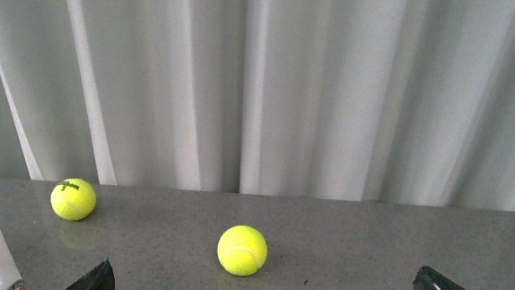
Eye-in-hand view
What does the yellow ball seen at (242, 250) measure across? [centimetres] I'd put it at 6.6 cm.
